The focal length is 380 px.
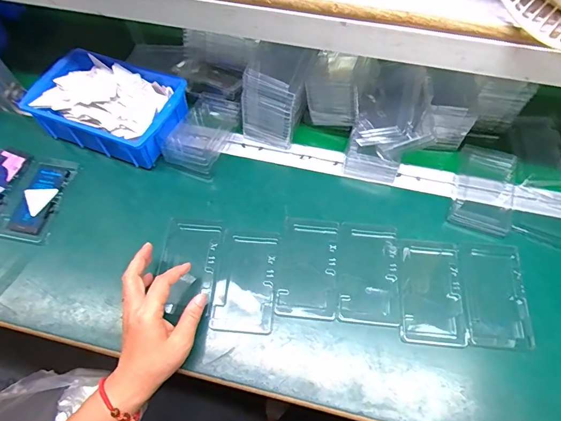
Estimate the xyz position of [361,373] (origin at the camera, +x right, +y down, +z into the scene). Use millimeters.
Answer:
(91, 183, 428)

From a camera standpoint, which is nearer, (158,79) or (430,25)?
(430,25)

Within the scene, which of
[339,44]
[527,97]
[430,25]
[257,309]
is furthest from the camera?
[527,97]

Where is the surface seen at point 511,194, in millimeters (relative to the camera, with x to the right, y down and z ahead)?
(312, -21, 513)

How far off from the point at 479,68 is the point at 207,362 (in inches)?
17.13

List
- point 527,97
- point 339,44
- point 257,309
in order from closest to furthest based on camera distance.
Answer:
point 339,44
point 257,309
point 527,97

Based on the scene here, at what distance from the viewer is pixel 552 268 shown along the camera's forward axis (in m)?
0.480

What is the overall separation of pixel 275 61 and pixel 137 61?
23.9cm

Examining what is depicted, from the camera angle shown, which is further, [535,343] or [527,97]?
[527,97]

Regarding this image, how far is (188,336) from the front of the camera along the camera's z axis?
1.339ft

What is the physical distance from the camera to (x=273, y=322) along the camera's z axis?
0.453 meters

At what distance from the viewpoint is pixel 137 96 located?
1.780ft

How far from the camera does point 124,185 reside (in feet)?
1.771

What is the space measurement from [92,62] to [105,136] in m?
0.166

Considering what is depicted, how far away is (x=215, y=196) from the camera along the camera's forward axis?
1.748 ft

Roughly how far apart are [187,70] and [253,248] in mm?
321

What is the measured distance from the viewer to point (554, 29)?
1.129 feet

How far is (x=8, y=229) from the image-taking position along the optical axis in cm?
50.4

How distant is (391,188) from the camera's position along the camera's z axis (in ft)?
1.785

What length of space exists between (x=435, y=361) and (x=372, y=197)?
0.729ft

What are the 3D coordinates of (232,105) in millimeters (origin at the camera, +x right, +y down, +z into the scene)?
(-74, -160, 578)

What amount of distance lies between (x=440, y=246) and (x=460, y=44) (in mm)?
241

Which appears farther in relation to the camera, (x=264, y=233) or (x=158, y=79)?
(x=158, y=79)
